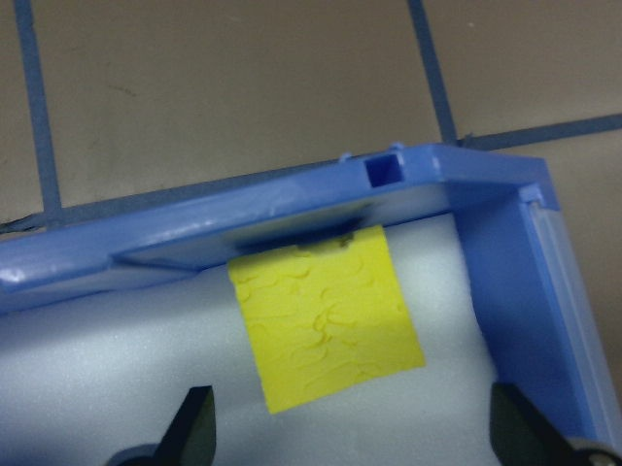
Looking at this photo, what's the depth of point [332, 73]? The camera is separated from point [332, 73] by 26.8 centimetres.
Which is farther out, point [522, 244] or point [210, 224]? Of the two, point [522, 244] and point [210, 224], the farther is point [522, 244].
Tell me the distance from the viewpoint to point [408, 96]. The estimated depth of point [408, 96] from the camera is 26.9 centimetres.
